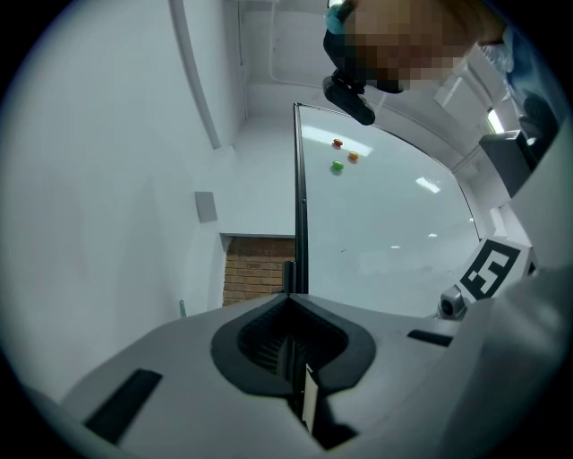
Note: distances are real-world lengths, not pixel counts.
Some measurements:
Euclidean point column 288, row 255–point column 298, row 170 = 82.0 cm
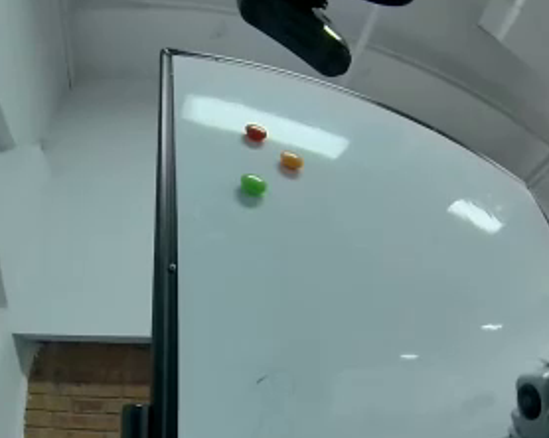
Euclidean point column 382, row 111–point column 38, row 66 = 139.4 cm
